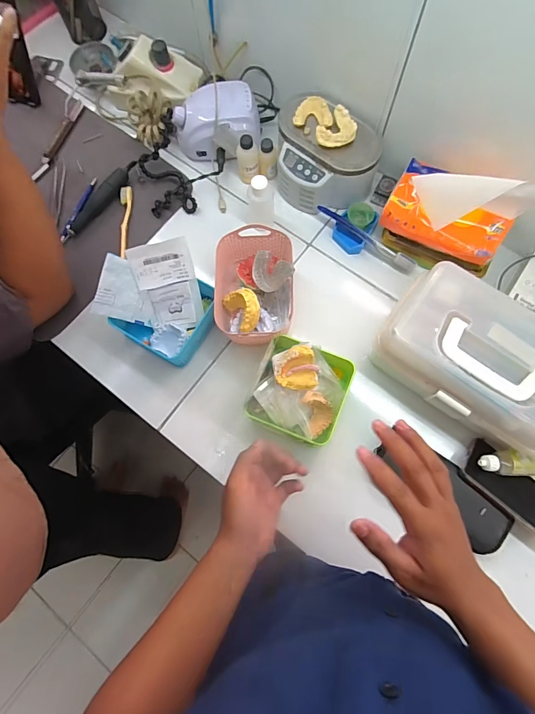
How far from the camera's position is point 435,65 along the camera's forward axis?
604 mm

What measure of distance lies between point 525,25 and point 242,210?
470 millimetres

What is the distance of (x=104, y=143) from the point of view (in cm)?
72.8

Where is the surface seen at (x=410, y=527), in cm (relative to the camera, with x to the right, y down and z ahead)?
(12.4, 14.8, 33.2)

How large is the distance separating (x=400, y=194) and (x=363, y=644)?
1.819 feet

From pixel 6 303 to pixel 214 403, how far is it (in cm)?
33.6

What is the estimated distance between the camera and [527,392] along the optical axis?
0.47 m

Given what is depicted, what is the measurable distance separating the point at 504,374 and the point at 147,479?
4.738 ft

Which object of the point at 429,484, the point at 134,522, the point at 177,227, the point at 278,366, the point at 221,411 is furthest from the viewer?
the point at 134,522

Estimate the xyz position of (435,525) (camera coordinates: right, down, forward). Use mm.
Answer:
(146, 147, 332)

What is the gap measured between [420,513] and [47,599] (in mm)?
1354

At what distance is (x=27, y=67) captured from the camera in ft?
2.32

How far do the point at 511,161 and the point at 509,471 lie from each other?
0.48 metres

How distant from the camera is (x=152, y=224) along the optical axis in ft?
2.23

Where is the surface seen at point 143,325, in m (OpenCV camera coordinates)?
(-0.196, -0.050, 0.605)

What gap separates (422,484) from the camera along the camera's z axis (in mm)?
341

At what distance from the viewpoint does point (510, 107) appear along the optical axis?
581mm

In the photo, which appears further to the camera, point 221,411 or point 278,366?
point 221,411

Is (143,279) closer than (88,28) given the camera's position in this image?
Yes

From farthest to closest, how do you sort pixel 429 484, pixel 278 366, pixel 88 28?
pixel 88 28 → pixel 278 366 → pixel 429 484

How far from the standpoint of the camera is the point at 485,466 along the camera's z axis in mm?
517

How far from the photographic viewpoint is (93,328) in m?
0.63

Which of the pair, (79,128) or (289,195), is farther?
(79,128)
